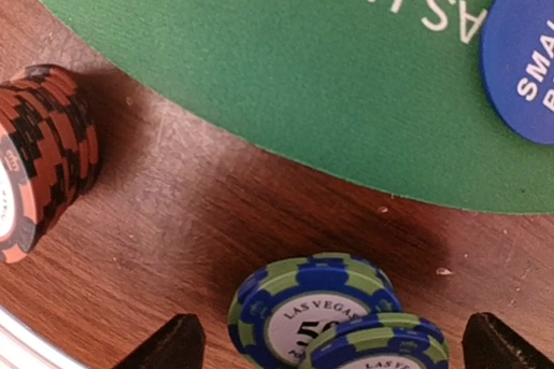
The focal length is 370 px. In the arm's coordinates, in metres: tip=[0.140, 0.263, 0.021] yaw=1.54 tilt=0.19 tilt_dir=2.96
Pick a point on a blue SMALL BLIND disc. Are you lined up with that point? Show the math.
Blue SMALL BLIND disc: at (549, 55)
Spot straight below the gripper: (333, 340)
Offset right in the picture ≈ 0.059 m
Offset up in the picture ≈ 0.078 m
Picture right, in the arm's axes = (cos(yaw), sin(yaw)) = (cos(1.54), sin(1.54)) = (0.031, 1.000)
Picture up, in the arm's axes = (-sin(yaw), cos(yaw)) = (-1.000, 0.031)
Move = offset right * picture right + offset up * picture up = 0.059 * (0.031, 1.000) + 0.078 * (-1.000, 0.031) = (-0.076, 0.061) m
New position = tip + move = (0.140, 0.263) + (-0.076, 0.061) = (0.064, 0.324) m
Distance to move = sqrt((-0.076)^2 + 0.061^2) = 0.097 m
Lined up (within 0.02 m)? 0.097 >= 0.02, so no
